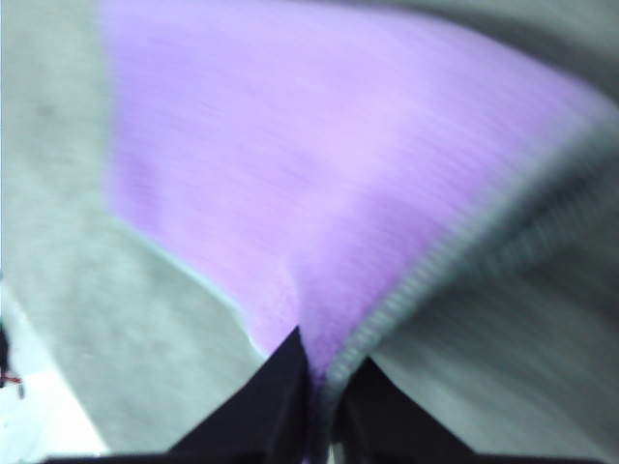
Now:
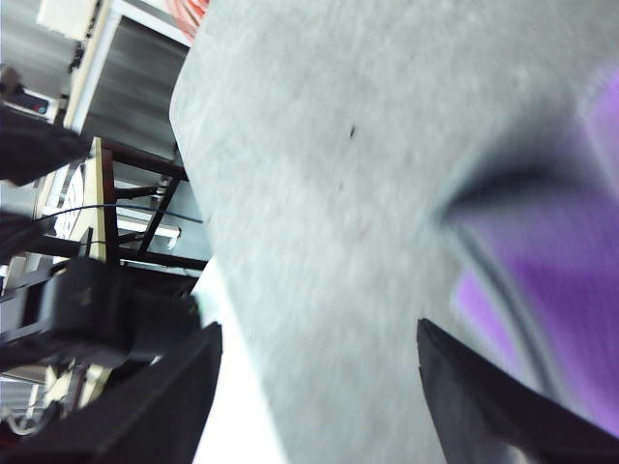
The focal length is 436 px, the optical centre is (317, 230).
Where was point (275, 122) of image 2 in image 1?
[5, 130]
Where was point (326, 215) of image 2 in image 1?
[52, 189]
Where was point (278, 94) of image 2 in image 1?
[2, 104]
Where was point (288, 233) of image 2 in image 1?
[36, 219]
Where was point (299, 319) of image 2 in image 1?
[59, 285]
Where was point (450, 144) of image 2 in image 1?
[98, 95]
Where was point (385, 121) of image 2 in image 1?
[64, 94]
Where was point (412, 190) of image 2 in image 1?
[89, 141]
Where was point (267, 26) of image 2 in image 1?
out of view
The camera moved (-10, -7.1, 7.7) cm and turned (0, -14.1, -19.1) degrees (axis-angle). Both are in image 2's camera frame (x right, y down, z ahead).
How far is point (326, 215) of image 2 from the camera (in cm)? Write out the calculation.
Match in image 1: (52, 189)
Lens distortion: small
Without the rotation = (52, 189) rotated by (0, 14.1, 19.1) degrees = (205, 134)
Parallax in x = 205 − 326 = -121 px
Pixels from centre = 205 − 317 = -112 px
Depth = (focal length × move right − pixels from centre × move ahead) ÷ parallax = (436 × (-10) − (-112) × 7.7) ÷ (-121) = (-4360 − (-862.4)) ÷ (-121) = -3497.6 ÷ (-121) = 28.9 cm
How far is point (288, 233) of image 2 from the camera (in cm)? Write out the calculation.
Match in image 1: (36, 219)
Lens distortion: small
Without the rotation = (36, 219) rotated by (0, 14.1, 19.1) degrees = (184, 155)
Parallax in x = 184 − 288 = -104 px
Pixels from centre = 184 − 317 = -133 px
Depth = (focal length × move right − pixels from centre × move ahead) ÷ parallax = (436 × (-10) − (-133) × 7.7) ÷ (-104) = (-4360 − (-1024.1)) ÷ (-104) = -3335.9 ÷ (-104) = 32.1 cm
